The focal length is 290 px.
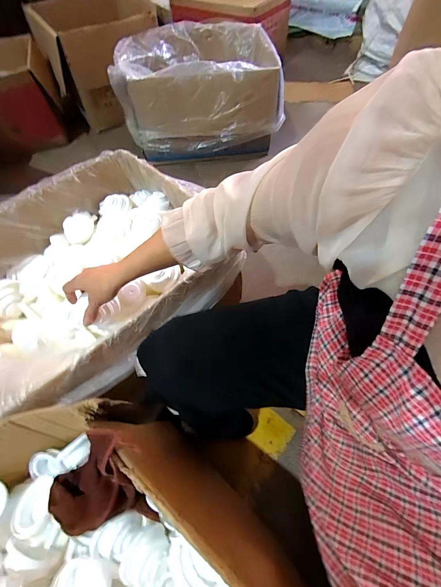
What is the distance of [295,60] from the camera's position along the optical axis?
1.81 meters

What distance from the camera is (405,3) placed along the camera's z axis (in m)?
1.53

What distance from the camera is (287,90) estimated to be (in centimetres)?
150.6

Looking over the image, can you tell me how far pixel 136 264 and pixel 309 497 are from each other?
1.443ft

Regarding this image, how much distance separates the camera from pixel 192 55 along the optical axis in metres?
1.25

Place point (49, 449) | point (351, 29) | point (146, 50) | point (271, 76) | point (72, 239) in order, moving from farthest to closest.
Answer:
1. point (351, 29)
2. point (146, 50)
3. point (271, 76)
4. point (72, 239)
5. point (49, 449)

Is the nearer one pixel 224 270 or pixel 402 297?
pixel 402 297

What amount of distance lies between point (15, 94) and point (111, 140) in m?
0.44

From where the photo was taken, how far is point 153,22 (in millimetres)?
1126

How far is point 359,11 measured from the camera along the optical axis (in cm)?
177.0

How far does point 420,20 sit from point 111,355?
108.7cm

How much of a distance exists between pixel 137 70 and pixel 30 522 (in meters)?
1.26

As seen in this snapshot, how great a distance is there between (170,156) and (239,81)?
1.290 feet

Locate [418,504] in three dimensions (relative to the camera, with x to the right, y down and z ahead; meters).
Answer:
(0.237, 0.250, 0.357)

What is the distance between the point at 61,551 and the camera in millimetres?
446

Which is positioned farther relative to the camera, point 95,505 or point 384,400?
point 95,505

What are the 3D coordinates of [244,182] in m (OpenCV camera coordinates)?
(0.031, -0.142, 0.356)

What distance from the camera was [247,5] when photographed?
1405 millimetres

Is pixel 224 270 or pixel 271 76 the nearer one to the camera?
pixel 224 270

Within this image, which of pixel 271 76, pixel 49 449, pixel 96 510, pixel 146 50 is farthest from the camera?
pixel 146 50

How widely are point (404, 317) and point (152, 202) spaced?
0.68 meters

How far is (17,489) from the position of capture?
0.50 meters

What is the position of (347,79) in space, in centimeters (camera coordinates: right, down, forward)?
(73.9, -125.6, 162.1)
